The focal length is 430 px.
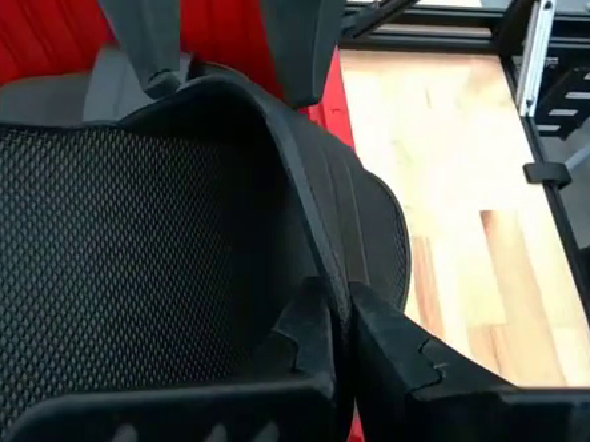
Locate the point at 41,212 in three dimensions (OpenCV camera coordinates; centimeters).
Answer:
(-7.5, -0.3, 12.8)

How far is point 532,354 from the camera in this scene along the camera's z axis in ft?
1.43

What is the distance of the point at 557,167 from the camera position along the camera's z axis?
53.1 centimetres

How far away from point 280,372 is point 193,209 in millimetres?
94

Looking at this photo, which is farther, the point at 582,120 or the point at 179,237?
the point at 582,120

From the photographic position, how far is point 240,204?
15.3cm

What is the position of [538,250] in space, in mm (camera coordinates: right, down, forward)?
(279, 34, 486)

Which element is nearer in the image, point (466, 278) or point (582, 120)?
point (466, 278)

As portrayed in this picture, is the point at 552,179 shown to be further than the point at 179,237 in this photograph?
Yes

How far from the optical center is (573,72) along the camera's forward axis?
64.3cm

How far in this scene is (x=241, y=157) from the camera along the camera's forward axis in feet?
0.51

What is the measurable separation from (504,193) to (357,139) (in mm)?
189

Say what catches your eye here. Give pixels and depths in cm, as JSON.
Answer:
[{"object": "broad ribbed strap", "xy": [71, 242], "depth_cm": 12.9}]

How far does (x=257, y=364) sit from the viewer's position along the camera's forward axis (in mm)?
65

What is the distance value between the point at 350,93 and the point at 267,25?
1.476 feet

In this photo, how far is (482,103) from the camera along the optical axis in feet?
1.89

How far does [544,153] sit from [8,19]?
1.974 ft

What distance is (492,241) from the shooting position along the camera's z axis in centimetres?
48.7
